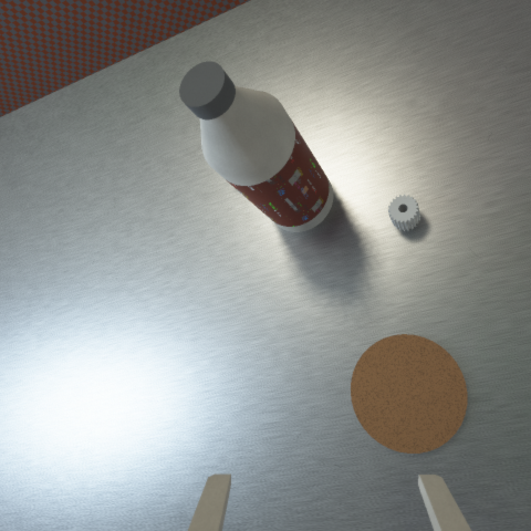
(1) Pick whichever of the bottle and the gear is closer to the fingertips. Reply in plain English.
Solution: The bottle is nearer.
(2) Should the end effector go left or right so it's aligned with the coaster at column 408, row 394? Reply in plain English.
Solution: For the coaster, it's right.
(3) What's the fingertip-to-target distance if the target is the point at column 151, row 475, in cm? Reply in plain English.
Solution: Estimated at 29.9 centimeters.
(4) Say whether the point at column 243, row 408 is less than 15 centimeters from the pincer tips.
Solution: No
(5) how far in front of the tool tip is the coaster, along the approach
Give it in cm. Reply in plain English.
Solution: Approximately 16.4 centimeters.
